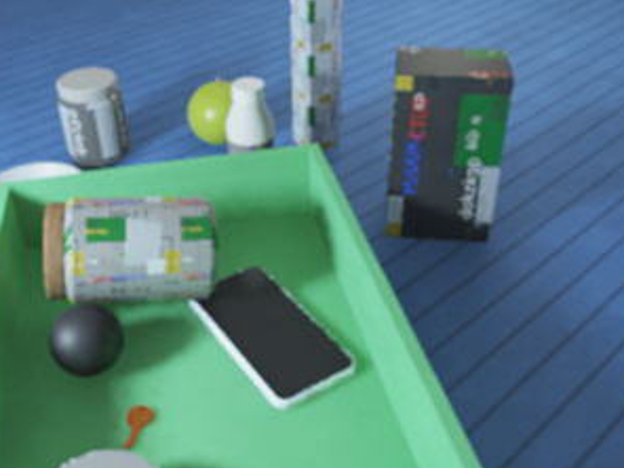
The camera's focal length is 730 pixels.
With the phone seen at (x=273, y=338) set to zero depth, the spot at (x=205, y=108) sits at 23.4 cm.
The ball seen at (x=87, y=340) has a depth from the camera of 52.6 cm.
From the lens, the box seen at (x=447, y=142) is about 64.4 cm away.
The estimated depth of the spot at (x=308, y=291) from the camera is 64.1 cm.
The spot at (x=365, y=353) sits 58.1 cm from the camera.
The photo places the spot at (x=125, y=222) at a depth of 55.7 cm.
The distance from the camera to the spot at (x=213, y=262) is 57.3 cm.
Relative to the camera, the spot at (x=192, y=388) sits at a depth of 55.0 cm.
